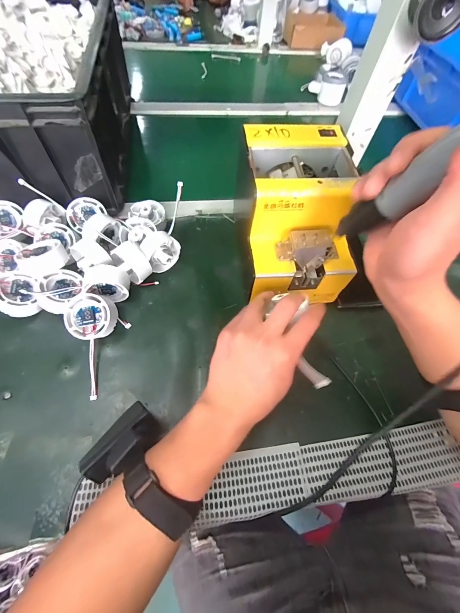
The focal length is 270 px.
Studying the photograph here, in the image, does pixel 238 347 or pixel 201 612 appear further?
pixel 201 612

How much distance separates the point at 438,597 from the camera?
35.3 cm

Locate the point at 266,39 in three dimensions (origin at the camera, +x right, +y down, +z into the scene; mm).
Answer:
(107, -785, 797)

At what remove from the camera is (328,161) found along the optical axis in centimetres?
34.1

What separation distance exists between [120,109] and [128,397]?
1.916 ft

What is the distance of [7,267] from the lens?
36.3 centimetres

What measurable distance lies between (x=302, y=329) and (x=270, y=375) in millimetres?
52

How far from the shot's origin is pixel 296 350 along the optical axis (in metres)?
0.244

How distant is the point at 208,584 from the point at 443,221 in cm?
50.9

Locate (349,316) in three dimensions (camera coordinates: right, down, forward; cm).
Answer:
(16.5, 1.3, 37.3)

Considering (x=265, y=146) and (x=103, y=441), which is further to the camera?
(x=265, y=146)

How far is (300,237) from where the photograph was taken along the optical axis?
1.000 ft

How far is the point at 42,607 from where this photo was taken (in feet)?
0.596

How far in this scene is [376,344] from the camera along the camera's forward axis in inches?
13.87

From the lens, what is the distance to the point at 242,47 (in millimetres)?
822

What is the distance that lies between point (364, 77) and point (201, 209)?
0.902 feet

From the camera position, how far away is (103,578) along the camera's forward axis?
196mm

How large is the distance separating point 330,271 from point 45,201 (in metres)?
0.398

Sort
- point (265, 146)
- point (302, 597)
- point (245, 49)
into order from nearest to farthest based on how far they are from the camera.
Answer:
point (265, 146), point (302, 597), point (245, 49)

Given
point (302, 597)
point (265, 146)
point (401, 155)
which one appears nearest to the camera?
point (401, 155)

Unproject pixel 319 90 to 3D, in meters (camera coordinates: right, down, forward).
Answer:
(0.218, -0.527, 0.662)

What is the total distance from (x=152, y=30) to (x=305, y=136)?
88.1 centimetres
